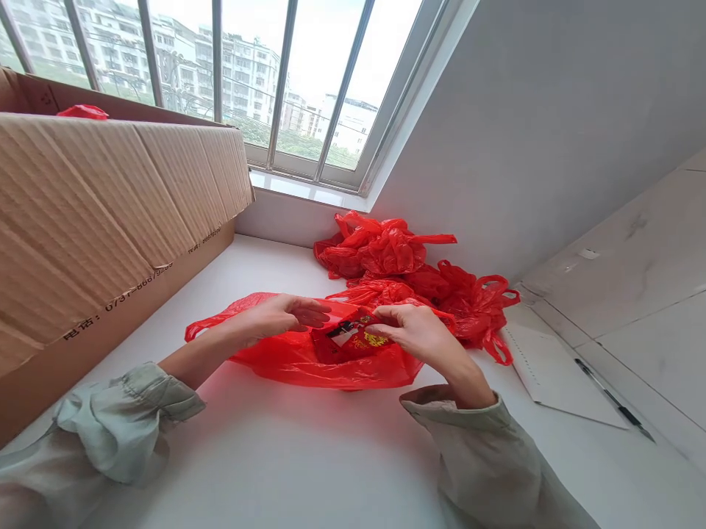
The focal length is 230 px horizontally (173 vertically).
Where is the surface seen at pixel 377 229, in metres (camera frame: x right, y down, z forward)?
(0.048, -0.094, 0.474)

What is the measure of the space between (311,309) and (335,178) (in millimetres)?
600

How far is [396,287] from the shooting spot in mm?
428

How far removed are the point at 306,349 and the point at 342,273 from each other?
0.233 m

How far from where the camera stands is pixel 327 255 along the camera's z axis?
0.516 meters

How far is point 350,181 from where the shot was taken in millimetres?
690

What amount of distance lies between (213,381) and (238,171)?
378 millimetres

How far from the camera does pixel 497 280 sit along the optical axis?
0.490 metres

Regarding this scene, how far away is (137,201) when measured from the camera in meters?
0.183

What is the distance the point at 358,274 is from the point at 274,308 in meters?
0.287

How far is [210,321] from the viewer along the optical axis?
23.5 centimetres

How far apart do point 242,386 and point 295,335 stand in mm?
106

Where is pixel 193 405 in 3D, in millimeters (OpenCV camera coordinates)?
(-128, 150, 179)

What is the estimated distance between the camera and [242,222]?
557mm

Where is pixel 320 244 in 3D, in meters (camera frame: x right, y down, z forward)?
(-0.078, -0.063, 0.538)

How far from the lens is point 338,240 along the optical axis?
1.799ft

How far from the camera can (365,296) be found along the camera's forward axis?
43.2cm
